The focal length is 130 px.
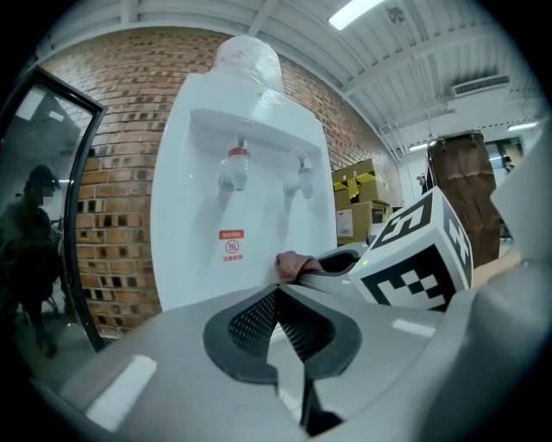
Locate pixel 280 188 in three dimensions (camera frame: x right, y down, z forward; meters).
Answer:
(0.011, -0.054, 0.223)

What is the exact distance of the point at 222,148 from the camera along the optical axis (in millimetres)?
173

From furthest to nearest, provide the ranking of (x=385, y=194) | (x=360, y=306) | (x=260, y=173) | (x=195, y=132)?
(x=385, y=194) → (x=260, y=173) → (x=195, y=132) → (x=360, y=306)

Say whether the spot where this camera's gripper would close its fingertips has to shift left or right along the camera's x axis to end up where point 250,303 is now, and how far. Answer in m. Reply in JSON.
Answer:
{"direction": "left", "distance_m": 0.023}

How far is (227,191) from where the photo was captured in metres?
0.175

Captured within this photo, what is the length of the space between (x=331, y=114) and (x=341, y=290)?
1.665 m

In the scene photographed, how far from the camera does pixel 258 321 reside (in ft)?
0.245

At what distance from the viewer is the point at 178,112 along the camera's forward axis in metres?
0.114

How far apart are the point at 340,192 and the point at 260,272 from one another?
71.9 centimetres

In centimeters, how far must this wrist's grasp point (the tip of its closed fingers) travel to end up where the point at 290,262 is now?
6.2

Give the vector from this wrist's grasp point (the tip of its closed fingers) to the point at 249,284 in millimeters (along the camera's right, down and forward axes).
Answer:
(-44, 43, 70)

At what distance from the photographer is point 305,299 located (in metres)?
0.077

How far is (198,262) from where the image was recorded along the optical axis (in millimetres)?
147

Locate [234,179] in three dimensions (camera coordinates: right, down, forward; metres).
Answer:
(-0.044, -0.045, 0.136)

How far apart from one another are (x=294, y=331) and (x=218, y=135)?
0.822ft

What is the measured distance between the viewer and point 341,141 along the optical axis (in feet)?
3.757

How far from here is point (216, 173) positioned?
16.7 centimetres

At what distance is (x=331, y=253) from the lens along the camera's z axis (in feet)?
0.610

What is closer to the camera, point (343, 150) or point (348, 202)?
point (348, 202)

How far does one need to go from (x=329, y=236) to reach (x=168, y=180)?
0.267 meters

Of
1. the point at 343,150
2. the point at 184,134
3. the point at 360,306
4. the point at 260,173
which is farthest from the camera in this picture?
the point at 343,150

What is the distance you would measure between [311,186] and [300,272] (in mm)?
130

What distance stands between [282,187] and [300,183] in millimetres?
37

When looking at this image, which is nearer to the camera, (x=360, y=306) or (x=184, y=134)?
(x=360, y=306)

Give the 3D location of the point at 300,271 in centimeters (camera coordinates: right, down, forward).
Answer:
(3.7, 7.3, 17.4)

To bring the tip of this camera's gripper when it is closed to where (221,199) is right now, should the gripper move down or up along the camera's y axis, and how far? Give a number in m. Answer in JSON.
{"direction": "up", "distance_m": 0.081}

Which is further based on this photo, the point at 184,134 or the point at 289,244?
the point at 289,244
